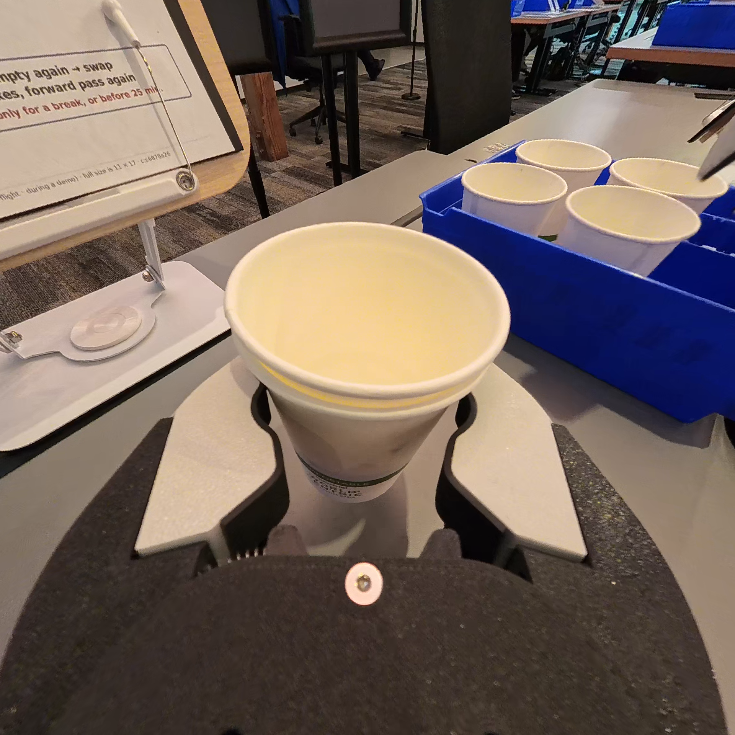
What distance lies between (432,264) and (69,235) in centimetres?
21.3

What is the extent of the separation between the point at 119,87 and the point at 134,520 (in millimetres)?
263

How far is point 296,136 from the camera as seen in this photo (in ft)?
10.047

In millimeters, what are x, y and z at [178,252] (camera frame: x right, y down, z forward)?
(-1072, -655, 1749)

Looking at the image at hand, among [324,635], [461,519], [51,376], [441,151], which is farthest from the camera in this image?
[441,151]

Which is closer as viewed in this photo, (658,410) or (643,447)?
(643,447)

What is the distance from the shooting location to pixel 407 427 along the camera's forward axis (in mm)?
91

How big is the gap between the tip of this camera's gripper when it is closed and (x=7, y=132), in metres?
0.225

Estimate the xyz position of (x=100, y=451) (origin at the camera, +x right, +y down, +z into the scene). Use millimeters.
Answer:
(-204, 65, 236)

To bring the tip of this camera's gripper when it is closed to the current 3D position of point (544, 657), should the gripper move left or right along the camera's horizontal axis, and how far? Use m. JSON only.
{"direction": "right", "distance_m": 0.025}

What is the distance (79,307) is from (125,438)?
0.193 metres

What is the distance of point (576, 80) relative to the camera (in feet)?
14.231

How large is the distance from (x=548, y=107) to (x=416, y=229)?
96.9 cm

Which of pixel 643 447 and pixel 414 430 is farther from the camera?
pixel 643 447

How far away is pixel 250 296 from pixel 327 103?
1781mm

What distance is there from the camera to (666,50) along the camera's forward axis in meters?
1.113

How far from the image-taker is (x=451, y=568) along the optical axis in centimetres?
5.2

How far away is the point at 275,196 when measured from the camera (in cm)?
217.9

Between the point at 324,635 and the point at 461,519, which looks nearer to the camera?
the point at 324,635

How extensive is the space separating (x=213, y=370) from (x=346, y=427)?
9.47 inches

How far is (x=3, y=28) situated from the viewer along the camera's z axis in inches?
6.20

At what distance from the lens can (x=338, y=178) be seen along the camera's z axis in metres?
1.839

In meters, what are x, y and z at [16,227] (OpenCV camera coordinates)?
(-0.187, -0.075, 0.164)

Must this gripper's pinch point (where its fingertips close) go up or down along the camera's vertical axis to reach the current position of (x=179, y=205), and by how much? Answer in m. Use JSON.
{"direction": "up", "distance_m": 0.112}

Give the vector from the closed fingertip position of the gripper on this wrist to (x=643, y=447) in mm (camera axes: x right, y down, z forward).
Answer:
(211, 69, 90)

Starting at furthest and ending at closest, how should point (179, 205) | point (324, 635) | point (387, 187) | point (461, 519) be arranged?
point (387, 187) → point (179, 205) → point (461, 519) → point (324, 635)

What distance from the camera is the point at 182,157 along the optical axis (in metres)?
0.217
